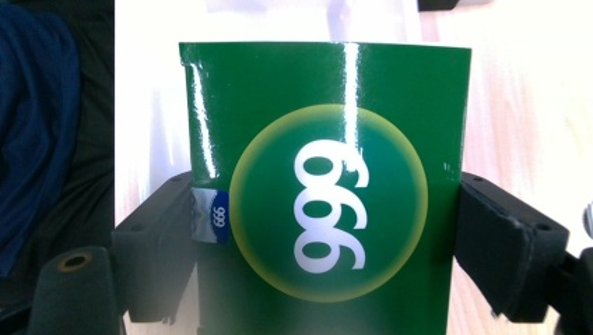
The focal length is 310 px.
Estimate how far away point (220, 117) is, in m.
0.08
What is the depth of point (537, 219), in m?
0.07
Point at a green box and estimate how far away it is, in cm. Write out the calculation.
Position in the image: (326, 120)
Endpoints: (195, 188), (458, 188)
Apparent size = 458 - 195 = 263 px
True size ≈ 7.3 cm
Depth = focal length · true size / apparent size = 310 · 7.3 / 263 = 8.6 cm
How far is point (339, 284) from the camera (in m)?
0.09
